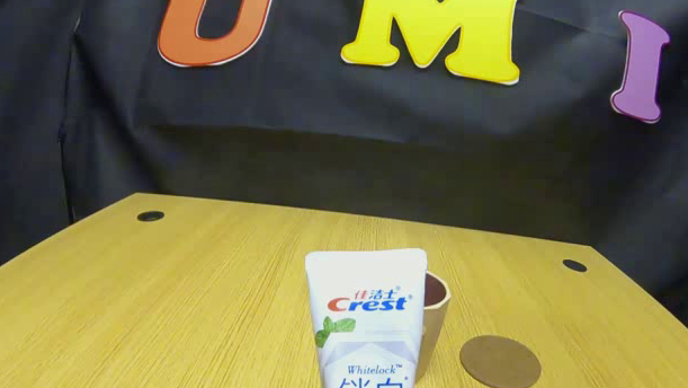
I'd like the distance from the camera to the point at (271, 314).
Around 34 cm
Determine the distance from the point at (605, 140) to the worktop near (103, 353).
Around 89 cm
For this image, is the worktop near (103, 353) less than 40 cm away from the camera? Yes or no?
Yes
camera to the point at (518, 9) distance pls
Around 57 cm
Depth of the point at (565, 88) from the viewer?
Around 59 cm
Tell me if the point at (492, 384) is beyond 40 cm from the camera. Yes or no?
No
